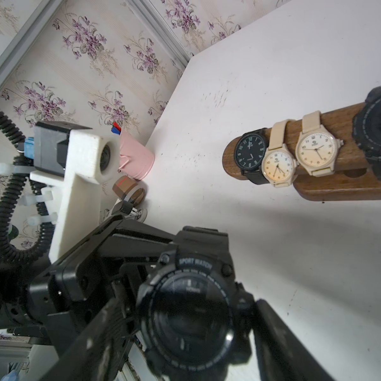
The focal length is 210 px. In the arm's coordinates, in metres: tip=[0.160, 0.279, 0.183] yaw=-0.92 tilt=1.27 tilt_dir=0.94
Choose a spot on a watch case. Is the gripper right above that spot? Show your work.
Watch case: pixel (189, 313)
Going straight down, the gripper lands at: (184, 310)
Offset right in the image ~ 0.004 m
Offset up in the image ~ -0.001 m
Image right, in the arm's axes = (cos(yaw), sin(yaw)) = (cos(-0.92), sin(-0.92)) = (0.606, -0.796)
Image up, in the arm's axes = (-sin(yaw), cos(yaw)) = (0.796, 0.606)
Move = offset right * image right + offset up * image up = 0.004 * (0.606, -0.796) + (-0.001) * (0.796, 0.606) = (0.002, -0.004) m
Goal = tip + move = (0.160, 0.279) + (0.002, -0.004) = (0.162, 0.275) m
Length of the move = sqrt(0.002**2 + (-0.004)**2) = 0.004 m
Lined up (within 0.02 m)? 0.004 < 0.02, so yes
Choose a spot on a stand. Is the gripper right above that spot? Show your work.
Stand: pixel (338, 118)
Going straight down, the gripper lands at: (184, 310)
Offset right in the image ~ 0.097 m
Offset up in the image ~ 0.146 m
Image right, in the arm's axes = (cos(yaw), sin(yaw)) = (cos(-0.92), sin(-0.92)) = (0.606, -0.796)
Image up, in the arm's axes = (-sin(yaw), cos(yaw)) = (0.796, 0.606)
Move = offset right * image right + offset up * image up = 0.097 * (0.606, -0.796) + 0.146 * (0.796, 0.606) = (0.175, 0.011) m
Goal = tip + move = (0.160, 0.279) + (0.175, 0.011) = (0.335, 0.290) m
Length of the move = sqrt(0.175**2 + 0.011**2) = 0.175 m
Lined up (within 0.02 m)? 0.175 >= 0.02, so no
